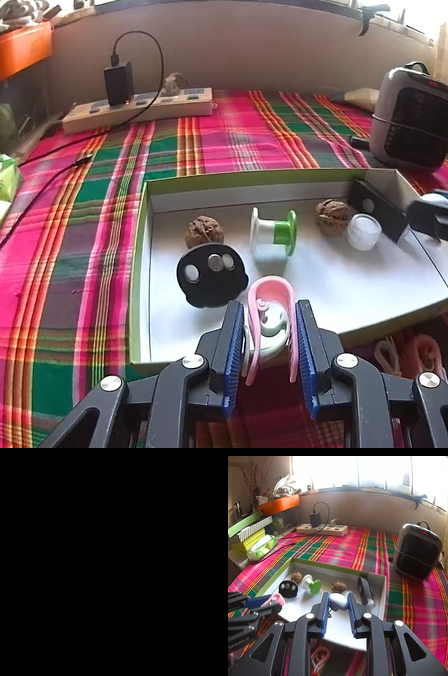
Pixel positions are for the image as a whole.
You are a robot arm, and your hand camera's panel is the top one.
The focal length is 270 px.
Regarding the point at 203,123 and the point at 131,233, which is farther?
the point at 203,123

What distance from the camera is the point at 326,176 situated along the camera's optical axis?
0.227 m

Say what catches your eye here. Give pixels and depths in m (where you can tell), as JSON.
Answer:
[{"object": "small white jar", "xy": [364, 231], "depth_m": 0.191}, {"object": "green-white spool", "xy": [273, 233], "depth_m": 0.185}, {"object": "black bar", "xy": [378, 211], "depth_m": 0.210}, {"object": "green-rimmed white tray", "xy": [378, 324], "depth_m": 0.120}, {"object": "pink clip", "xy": [270, 293], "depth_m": 0.117}, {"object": "white cable", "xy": [390, 357]}]

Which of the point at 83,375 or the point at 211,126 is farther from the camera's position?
the point at 211,126

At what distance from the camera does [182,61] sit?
0.472 m

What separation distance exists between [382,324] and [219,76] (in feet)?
1.733

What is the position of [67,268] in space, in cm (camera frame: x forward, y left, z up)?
(19.3, 12.9, -3.4)

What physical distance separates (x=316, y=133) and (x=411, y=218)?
10.81 inches

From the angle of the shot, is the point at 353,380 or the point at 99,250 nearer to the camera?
the point at 353,380

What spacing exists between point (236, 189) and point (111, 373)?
0.169m

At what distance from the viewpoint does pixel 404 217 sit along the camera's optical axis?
18.9 cm

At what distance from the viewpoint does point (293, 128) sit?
36.8 cm

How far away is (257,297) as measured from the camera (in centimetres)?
11.6

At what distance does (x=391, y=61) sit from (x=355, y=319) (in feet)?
2.071

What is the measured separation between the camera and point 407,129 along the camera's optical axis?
0.258m

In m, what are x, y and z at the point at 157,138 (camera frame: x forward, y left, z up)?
(0.340, 0.090, 0.112)

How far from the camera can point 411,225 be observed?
0.125m

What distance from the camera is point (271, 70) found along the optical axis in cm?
49.6
